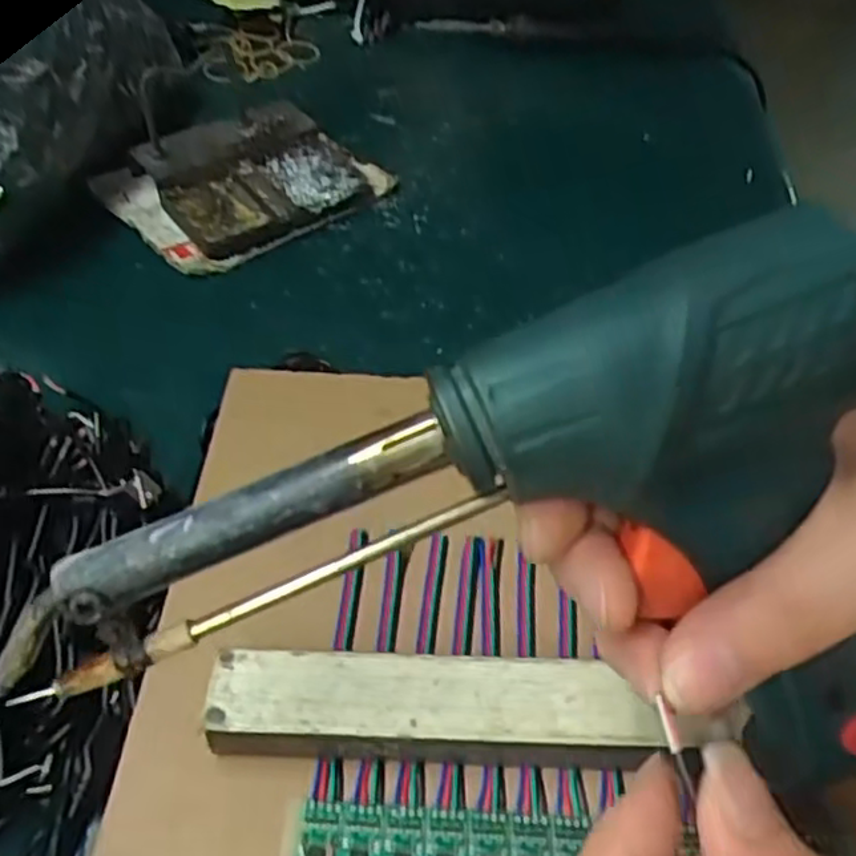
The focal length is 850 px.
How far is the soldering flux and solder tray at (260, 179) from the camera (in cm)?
51.5
